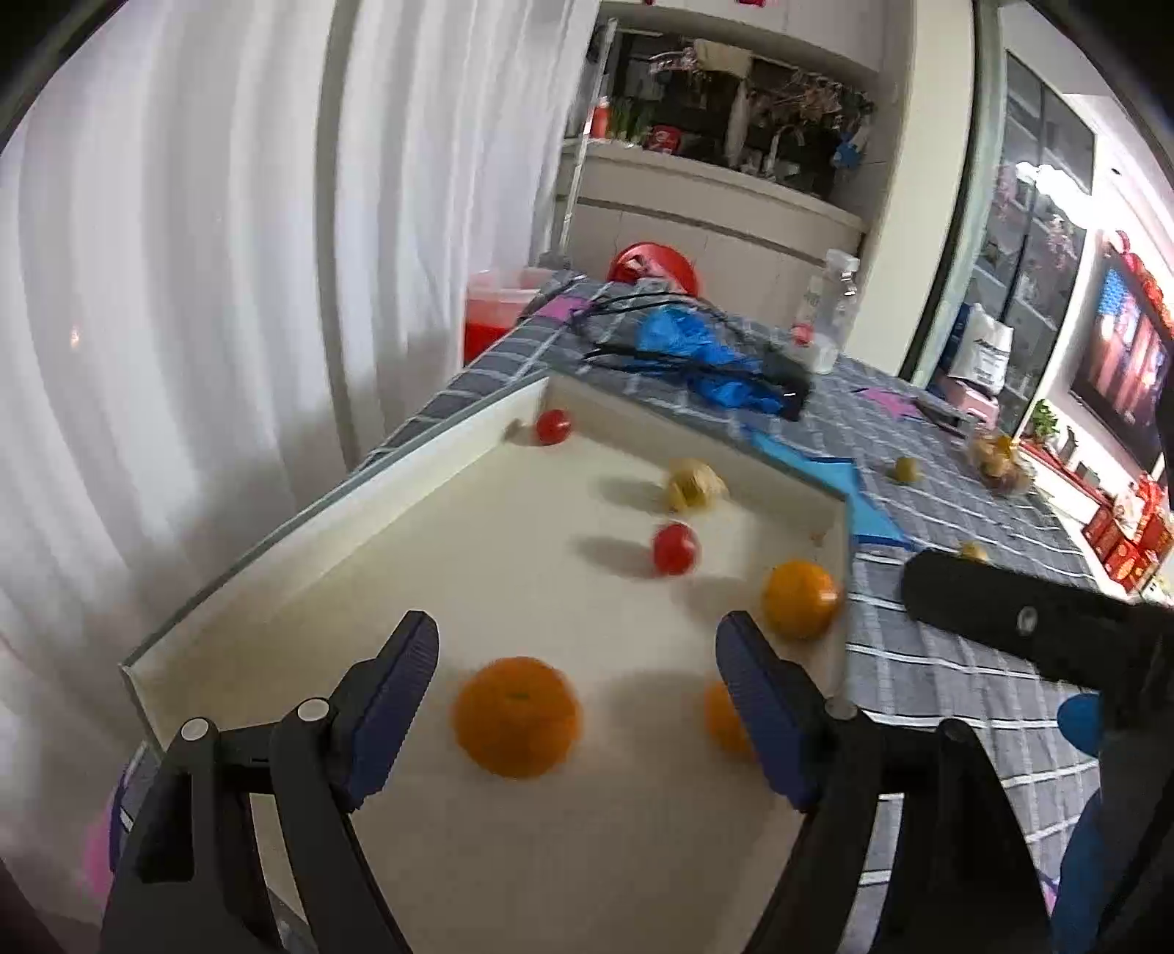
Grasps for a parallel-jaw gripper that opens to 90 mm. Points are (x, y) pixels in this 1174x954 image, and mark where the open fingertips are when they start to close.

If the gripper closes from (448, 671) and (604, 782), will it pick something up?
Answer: Yes

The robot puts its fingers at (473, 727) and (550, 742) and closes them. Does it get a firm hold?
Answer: No

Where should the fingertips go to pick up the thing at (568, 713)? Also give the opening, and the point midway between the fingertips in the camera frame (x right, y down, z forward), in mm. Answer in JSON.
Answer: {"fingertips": [[423, 718], [601, 746]], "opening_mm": 59, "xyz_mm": [-21, 75, 131]}

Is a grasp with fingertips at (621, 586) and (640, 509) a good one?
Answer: No

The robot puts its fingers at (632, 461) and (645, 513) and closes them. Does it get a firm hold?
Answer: No

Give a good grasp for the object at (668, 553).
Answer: [[621, 558], [716, 558]]

